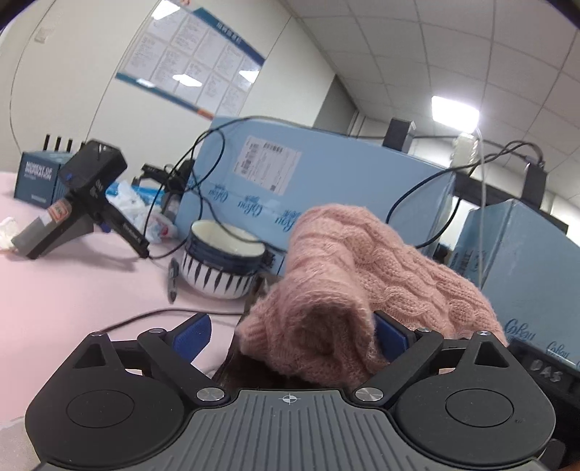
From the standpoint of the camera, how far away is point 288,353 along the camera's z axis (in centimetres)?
12.5

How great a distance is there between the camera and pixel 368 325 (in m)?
0.11

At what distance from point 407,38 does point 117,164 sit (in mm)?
2589

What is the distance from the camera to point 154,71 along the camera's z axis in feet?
4.56

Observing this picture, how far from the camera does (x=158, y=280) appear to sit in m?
0.34

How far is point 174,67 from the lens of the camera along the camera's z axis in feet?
4.88

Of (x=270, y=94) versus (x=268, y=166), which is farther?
(x=270, y=94)

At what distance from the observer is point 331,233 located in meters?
0.14

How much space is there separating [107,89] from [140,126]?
0.39 meters

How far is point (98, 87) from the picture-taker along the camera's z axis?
1131mm

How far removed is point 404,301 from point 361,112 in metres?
4.56

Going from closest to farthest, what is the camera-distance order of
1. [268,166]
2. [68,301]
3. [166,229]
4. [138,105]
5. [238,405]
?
[238,405]
[68,301]
[268,166]
[166,229]
[138,105]

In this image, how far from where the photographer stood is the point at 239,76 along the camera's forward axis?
6.471ft

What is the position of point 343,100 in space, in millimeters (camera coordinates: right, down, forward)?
(746, -2142, 3396)

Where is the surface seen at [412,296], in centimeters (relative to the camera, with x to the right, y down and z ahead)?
(7.1, 2.7, 14.6)

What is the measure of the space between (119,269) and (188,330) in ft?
0.92

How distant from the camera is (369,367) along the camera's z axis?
112mm

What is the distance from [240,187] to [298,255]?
1.148ft

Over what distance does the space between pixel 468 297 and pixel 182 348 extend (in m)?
0.17

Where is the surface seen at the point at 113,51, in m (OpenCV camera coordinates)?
(-1.120, -1.250, 1.066)

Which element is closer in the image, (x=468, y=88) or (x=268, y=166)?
(x=268, y=166)

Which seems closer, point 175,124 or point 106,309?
point 106,309

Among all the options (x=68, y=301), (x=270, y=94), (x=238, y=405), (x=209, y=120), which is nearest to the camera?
(x=238, y=405)
